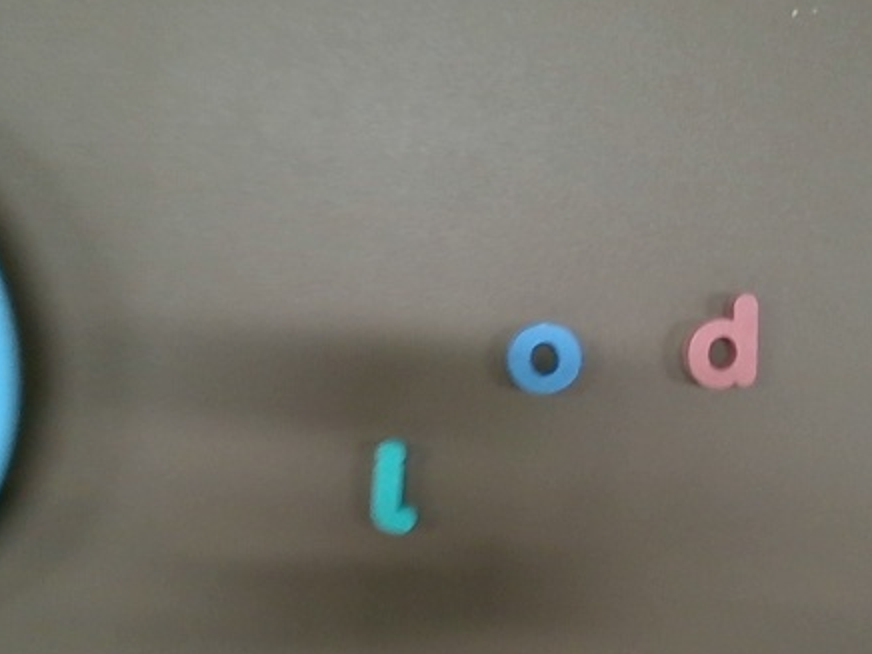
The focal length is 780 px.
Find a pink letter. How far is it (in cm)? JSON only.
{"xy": [737, 329], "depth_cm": 27.1}
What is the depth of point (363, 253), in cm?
26.3
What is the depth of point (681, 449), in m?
0.285
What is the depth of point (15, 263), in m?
0.256
